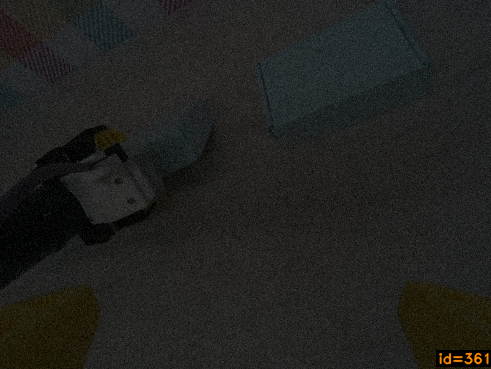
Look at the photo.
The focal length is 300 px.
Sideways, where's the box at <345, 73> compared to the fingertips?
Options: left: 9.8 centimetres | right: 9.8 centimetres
right: 9.8 centimetres
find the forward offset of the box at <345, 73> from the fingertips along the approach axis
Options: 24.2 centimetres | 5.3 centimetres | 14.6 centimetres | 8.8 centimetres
24.2 centimetres
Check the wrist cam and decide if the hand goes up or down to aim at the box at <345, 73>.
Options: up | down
up
